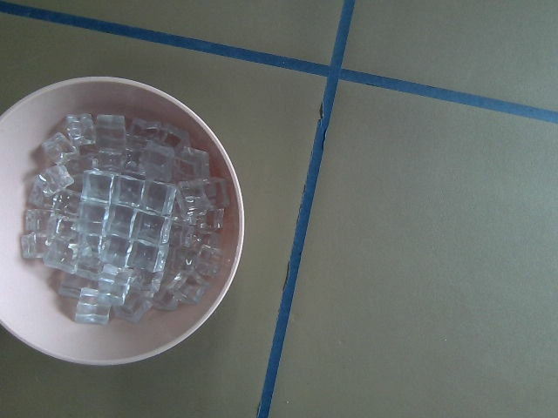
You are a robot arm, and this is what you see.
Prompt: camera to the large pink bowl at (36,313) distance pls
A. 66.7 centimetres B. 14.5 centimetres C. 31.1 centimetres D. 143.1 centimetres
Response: C

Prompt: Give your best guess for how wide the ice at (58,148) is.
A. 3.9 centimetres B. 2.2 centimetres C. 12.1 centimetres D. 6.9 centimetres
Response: B

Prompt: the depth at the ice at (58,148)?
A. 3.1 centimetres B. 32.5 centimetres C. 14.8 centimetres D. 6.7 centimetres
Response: B

